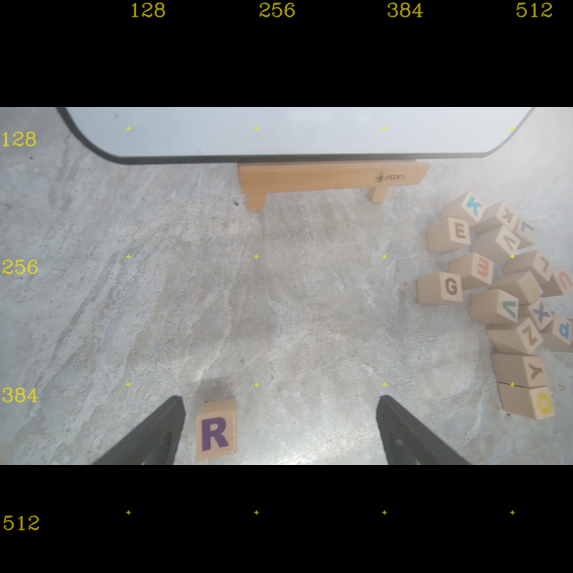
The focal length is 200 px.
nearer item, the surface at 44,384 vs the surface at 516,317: The surface at 44,384.
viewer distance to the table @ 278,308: 8.2 inches.
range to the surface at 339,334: 8.6 inches.
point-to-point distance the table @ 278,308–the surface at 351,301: 3.3 inches.
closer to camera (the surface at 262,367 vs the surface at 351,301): The surface at 262,367.
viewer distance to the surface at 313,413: 7.7 inches.
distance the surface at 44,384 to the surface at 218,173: 9.2 inches.
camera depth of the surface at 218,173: 8.8 inches.
